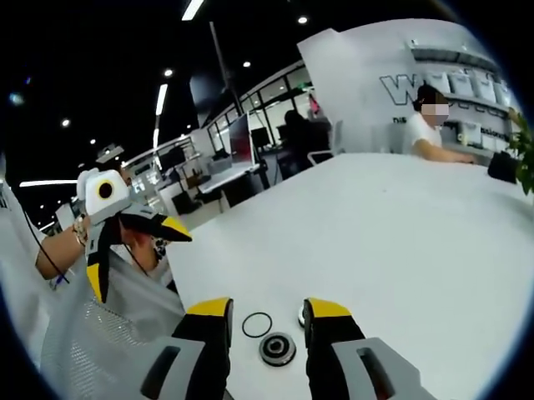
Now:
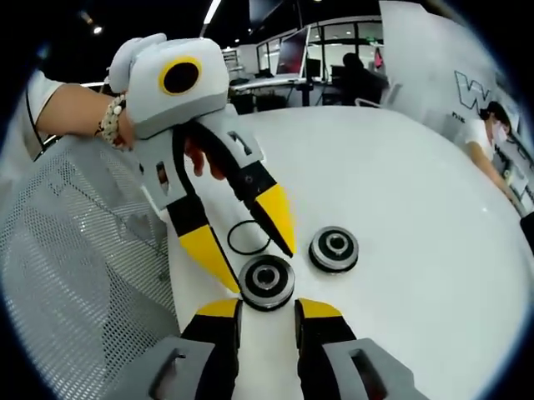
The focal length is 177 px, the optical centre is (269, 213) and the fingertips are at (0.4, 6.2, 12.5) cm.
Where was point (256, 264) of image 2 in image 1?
[268, 340]
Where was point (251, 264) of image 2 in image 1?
[265, 341]
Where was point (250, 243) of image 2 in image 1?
[260, 328]
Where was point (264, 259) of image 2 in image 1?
[272, 336]
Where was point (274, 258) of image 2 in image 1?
[278, 334]
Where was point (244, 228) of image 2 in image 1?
[254, 318]
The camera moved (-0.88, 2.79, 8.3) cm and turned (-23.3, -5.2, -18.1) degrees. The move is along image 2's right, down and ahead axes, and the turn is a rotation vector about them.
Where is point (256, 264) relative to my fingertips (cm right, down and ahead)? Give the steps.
Same point in image 1: (268, 340)
Lens distortion: too large to triangulate
Depth by eye ≈ 13.1 cm
Right of the camera = (x - centre x) * depth / focal length = (256 - 269) * 13.1 / 177 = -1.0 cm
Down from the camera = (y - centre y) * depth / focal length = (264 - 213) * 13.1 / 177 = 3.8 cm
Offset = (right, down, depth) - fingertips = (-1.0, 3.8, 13.1) - (0.4, 6.2, 12.5) = (-1.4, -2.4, 0.6) cm
Is that point where the fingertips would close? no
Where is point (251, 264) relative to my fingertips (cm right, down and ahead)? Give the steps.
Same point in image 1: (265, 341)
Lens distortion: too large to triangulate
Depth by eye ≈ 13.1 cm
Right of the camera = (x - centre x) * depth / focal length = (251 - 269) * 13.1 / 177 = -1.3 cm
Down from the camera = (y - centre y) * depth / focal length = (264 - 213) * 13.1 / 177 = 3.8 cm
Offset = (right, down, depth) - fingertips = (-1.3, 3.8, 13.1) - (0.4, 6.2, 12.5) = (-1.7, -2.4, 0.6) cm
Is that point where the fingertips would close? no
